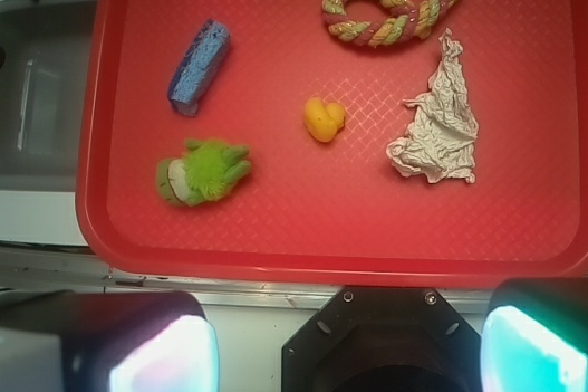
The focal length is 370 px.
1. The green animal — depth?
Its depth is about 25.6 centimetres.
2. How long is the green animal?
I'd say 6.7 centimetres.
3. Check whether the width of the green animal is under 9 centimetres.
Yes.
